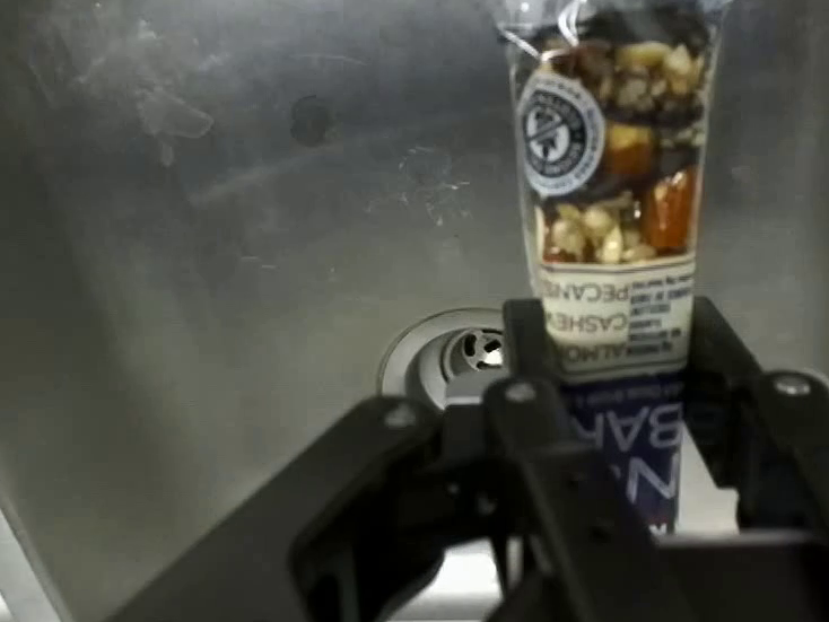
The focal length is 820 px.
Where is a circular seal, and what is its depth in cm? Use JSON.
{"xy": [559, 116], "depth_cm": 13.0}
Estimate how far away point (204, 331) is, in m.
0.43
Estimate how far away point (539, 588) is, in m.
0.09
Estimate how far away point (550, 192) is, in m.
0.14
